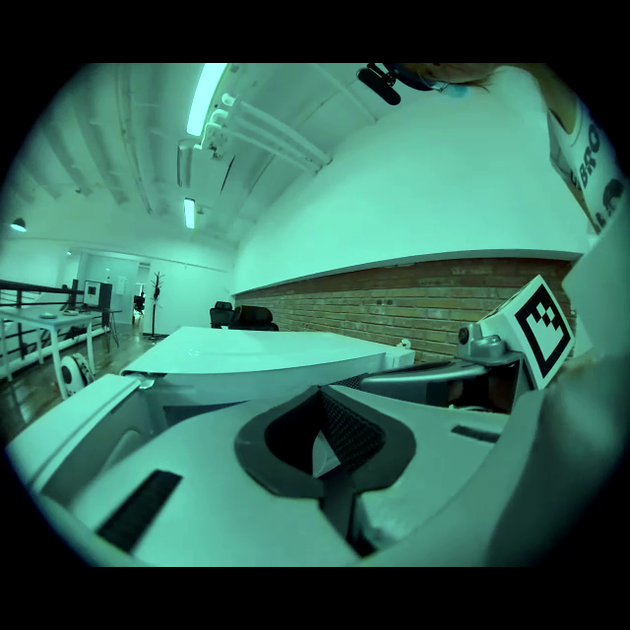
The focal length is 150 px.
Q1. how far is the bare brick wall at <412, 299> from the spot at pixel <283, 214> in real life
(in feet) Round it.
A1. 7 feet.

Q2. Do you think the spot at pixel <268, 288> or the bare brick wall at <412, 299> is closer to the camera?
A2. The bare brick wall at <412, 299>.

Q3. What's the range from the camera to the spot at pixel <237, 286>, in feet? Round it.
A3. 11 feet.

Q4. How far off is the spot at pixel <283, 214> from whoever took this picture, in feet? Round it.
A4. 6 feet.

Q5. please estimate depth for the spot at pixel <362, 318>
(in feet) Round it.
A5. 3 feet.

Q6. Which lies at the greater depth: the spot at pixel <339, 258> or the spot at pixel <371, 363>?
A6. The spot at pixel <339, 258>.

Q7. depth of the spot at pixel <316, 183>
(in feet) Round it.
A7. 5 feet.

